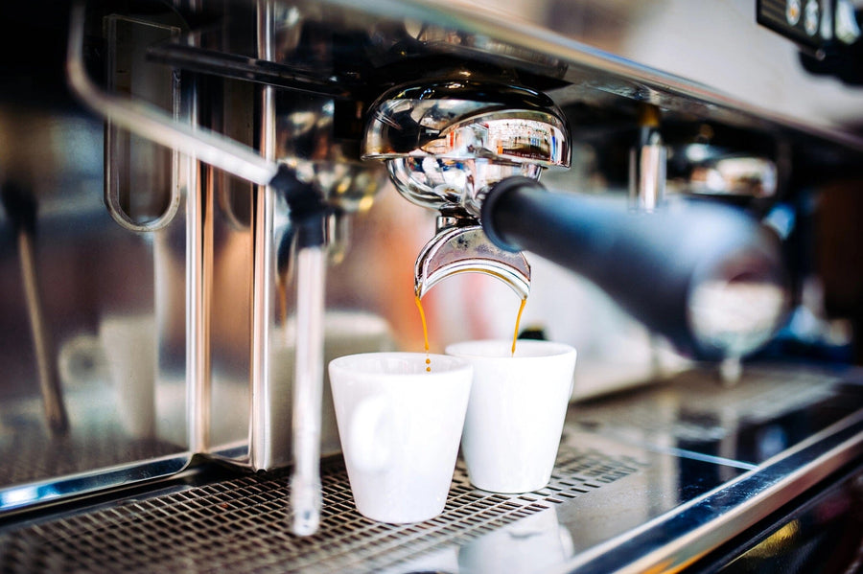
Between the chrome tube @ (308, 390) and the white ceramic cup @ (400, 429), the distance is 4.8cm.
In real life, the chrome tube @ (308, 390) is about 9.7cm long.
Width-wise, the black plastic grip @ (637, 249) comes in at 3.2cm.
